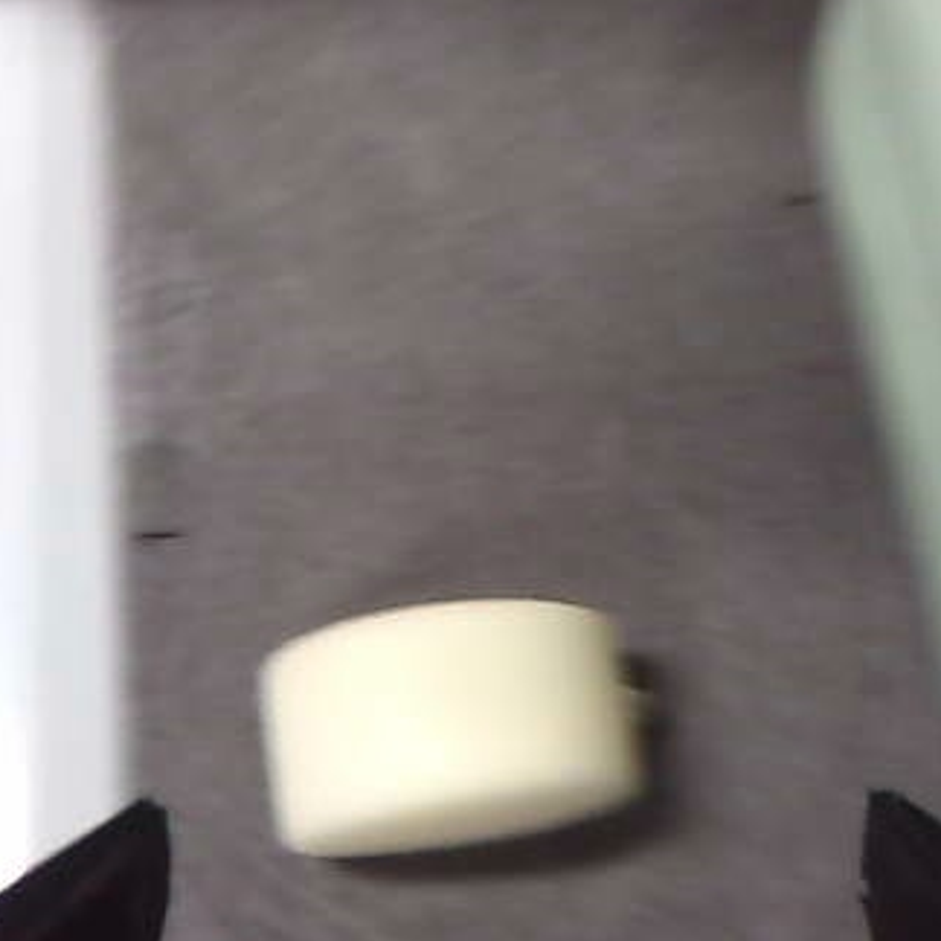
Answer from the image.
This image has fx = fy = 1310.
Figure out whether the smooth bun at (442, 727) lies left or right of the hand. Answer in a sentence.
From the hand's current position, the smooth bun at (442, 727) is to the left.

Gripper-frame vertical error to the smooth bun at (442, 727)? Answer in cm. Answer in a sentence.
In the end effector's frame, the vertical correction needed to align with the smooth bun at (442, 727) is 3.2 centimeters down.

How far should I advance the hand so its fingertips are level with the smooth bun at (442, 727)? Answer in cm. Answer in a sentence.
Along where the gripper points, the separation between its tips and the smooth bun at (442, 727) is 7.8 centimeters.

